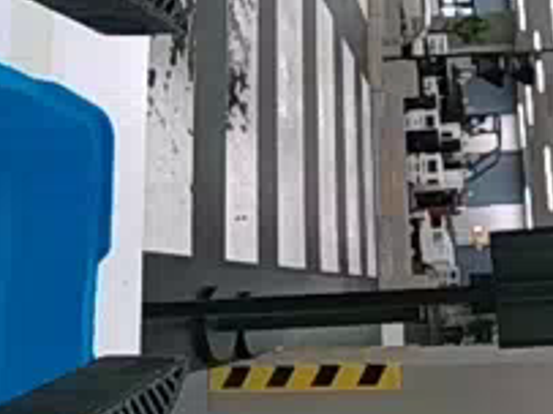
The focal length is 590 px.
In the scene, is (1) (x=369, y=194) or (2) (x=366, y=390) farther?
(1) (x=369, y=194)

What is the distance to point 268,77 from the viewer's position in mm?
3527

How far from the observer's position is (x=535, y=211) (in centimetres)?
644.8

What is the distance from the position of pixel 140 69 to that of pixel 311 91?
148.46 inches

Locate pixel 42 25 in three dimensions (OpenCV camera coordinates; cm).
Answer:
(-20.2, -16.2, 57.1)

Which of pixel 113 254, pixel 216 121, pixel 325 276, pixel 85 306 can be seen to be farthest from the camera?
pixel 325 276

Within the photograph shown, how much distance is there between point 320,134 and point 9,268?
414.0 centimetres

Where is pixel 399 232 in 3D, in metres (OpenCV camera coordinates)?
(1.482, 0.313, 7.014)

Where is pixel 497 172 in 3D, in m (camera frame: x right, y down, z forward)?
(2.610, -0.403, 6.676)

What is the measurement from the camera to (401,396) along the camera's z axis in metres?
2.31

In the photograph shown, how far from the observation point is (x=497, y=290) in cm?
153.3

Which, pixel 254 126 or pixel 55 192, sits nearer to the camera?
pixel 55 192

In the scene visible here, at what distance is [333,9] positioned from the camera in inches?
209.21

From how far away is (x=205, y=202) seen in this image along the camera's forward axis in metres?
2.64

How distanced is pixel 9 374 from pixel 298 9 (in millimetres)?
4039

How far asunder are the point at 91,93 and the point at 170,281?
1741mm

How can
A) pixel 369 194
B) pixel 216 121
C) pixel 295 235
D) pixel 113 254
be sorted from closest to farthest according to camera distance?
pixel 113 254 < pixel 216 121 < pixel 295 235 < pixel 369 194

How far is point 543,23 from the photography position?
237.31 inches

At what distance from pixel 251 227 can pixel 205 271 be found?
578 millimetres

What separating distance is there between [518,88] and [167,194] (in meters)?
5.56

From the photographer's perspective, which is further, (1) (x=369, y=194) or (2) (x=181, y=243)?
(1) (x=369, y=194)

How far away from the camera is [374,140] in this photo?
689.4cm

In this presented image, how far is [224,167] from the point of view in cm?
285.1
